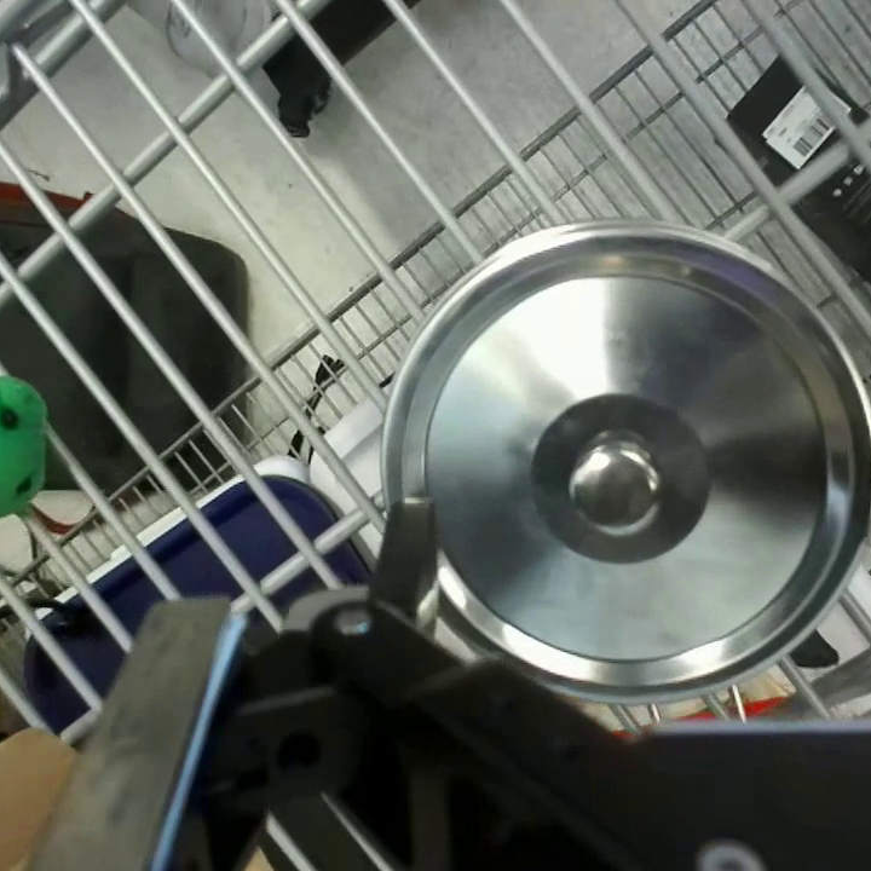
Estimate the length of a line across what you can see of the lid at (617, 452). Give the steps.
True size ≈ 10.4 cm
Edges: (409, 353), (852, 565)
Size in the image = sqrt((852 - 409)^2 + (565 - 353)^2) = 491 px
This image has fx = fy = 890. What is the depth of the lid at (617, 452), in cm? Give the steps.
Depth = focal length * true size / size in the image = 890 * 10.4 / 491 = 18.9 cm
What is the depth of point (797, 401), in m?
0.183
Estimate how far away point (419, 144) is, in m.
0.916
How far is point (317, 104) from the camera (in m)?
0.894
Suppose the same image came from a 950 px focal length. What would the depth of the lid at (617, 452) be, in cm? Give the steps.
Depth = focal length * true size / size in the image = 950 * 10.4 / 491 = 20.1 cm
